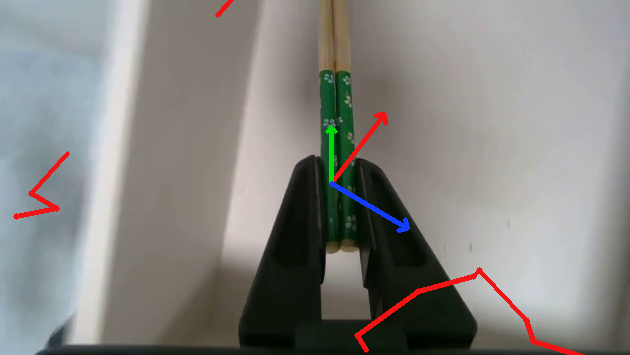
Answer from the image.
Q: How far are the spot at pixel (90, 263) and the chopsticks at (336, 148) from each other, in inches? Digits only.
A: 5.5
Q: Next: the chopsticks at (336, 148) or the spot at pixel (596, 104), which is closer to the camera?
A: chopsticks at (336, 148)
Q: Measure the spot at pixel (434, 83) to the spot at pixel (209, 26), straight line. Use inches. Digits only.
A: 7.0
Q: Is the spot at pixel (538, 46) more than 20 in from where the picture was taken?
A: Nope.
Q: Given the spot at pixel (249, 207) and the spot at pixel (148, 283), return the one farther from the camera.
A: spot at pixel (249, 207)
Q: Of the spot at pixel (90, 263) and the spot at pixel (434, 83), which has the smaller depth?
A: spot at pixel (90, 263)
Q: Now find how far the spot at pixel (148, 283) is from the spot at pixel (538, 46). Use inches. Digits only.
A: 13.1
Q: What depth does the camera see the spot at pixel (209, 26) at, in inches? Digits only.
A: 8.4
